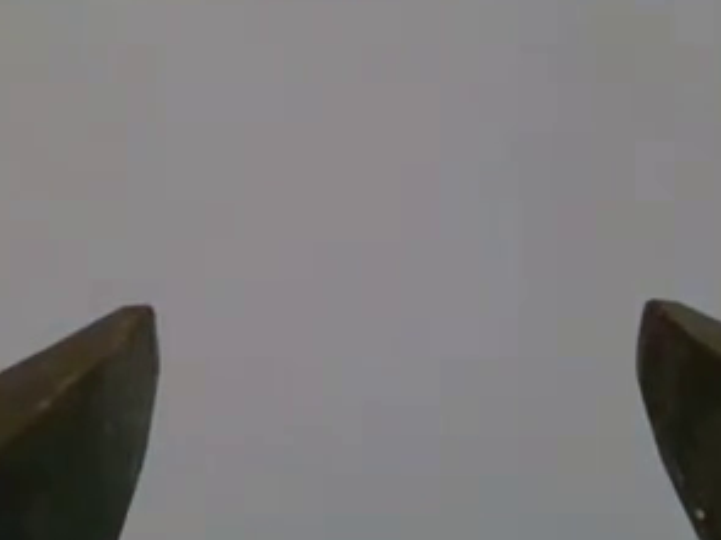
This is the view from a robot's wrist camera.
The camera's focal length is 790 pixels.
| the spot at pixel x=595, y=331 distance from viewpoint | 277 millimeters |
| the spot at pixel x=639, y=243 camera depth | 285 millimeters |
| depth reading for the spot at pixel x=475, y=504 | 264 millimeters |
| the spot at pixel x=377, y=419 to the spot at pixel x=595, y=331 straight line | 80 millimeters |
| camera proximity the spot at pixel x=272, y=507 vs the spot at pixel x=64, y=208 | the spot at pixel x=272, y=507 |
